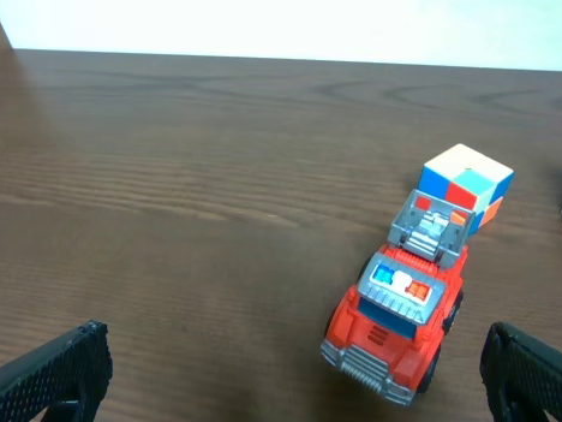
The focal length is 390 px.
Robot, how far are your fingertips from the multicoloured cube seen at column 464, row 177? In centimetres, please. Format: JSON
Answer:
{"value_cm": 24.5}
